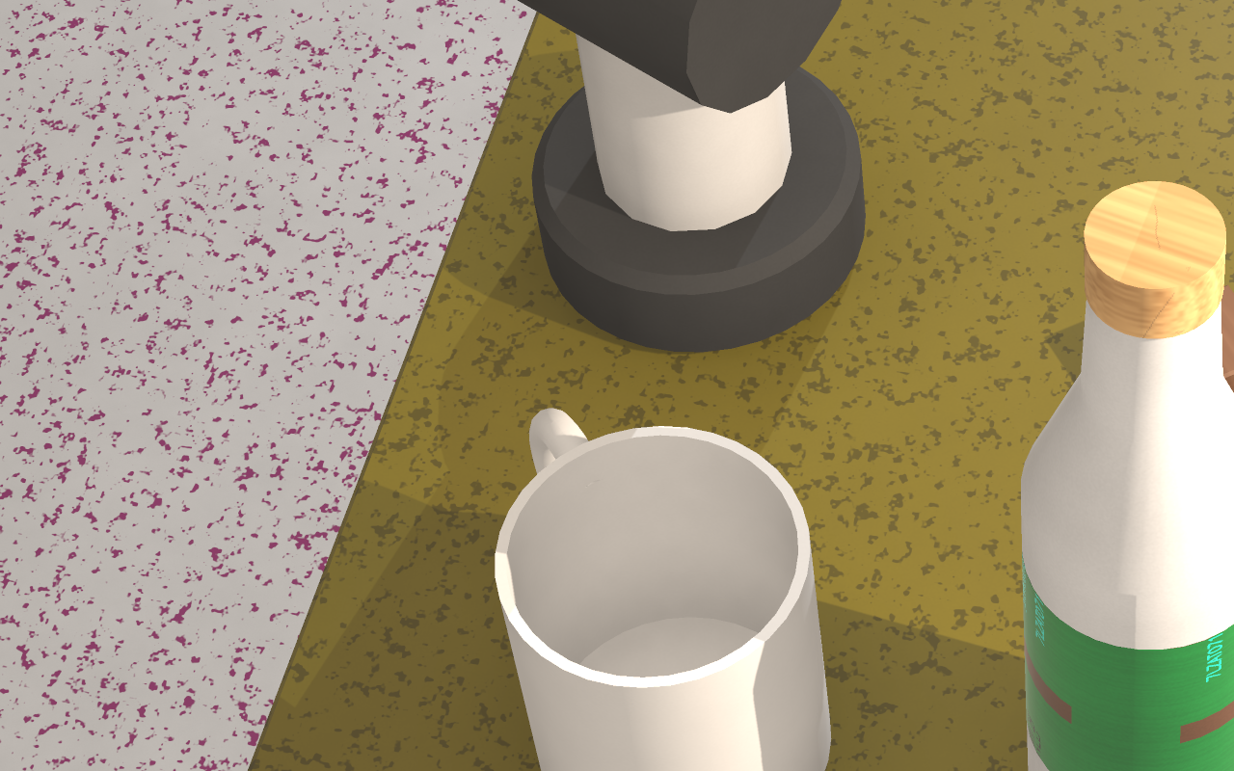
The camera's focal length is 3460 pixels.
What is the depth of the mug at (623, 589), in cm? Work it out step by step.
True size ≈ 8.0 cm
Endpoints: (497, 589), (815, 589)
Size in the image = 815 - 497 = 318 px
Distance from the camera = focal length * true size / size in the image = 3460 * 8.0 / 318 = 87.0 cm
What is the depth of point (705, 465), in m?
0.903
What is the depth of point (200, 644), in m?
1.963
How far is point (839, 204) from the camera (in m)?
1.011
